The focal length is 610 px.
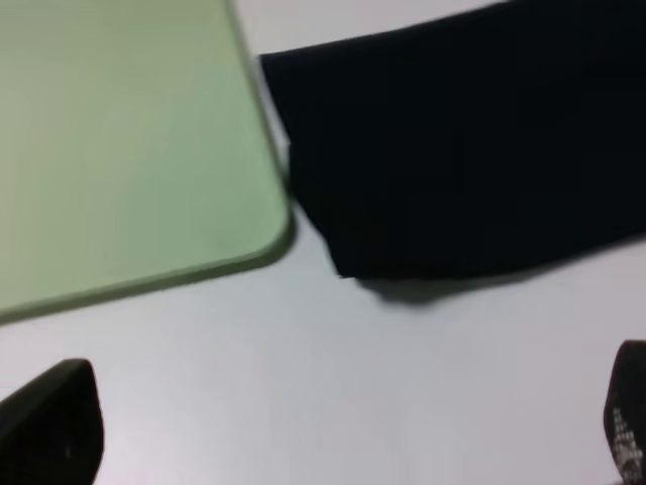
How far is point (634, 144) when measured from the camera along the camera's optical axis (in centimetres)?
43.2

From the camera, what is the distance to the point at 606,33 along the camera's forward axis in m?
0.477

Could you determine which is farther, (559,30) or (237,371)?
(559,30)

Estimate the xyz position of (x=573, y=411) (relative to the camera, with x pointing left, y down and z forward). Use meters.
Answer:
(-0.145, 0.100, 0.358)

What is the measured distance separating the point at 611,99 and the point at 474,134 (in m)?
0.103

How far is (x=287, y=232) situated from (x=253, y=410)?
12.5 cm

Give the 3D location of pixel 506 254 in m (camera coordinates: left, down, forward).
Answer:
(-0.121, 0.010, 0.405)

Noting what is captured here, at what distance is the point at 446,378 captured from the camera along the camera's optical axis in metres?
0.371

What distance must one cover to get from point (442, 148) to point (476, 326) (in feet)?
0.434

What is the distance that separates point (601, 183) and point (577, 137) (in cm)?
3.8

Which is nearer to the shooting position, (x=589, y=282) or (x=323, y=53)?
(x=589, y=282)

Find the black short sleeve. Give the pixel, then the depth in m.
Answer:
(475,151), 0.440 m

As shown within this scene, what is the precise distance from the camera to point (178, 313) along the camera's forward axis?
0.403 metres

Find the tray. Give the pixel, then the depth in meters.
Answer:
(121, 151), 0.476 meters

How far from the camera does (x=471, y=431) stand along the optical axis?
354mm

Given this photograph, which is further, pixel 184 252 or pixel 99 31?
pixel 99 31

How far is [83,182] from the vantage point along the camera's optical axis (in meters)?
0.461

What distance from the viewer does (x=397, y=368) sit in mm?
376

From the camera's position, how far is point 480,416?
0.359 meters
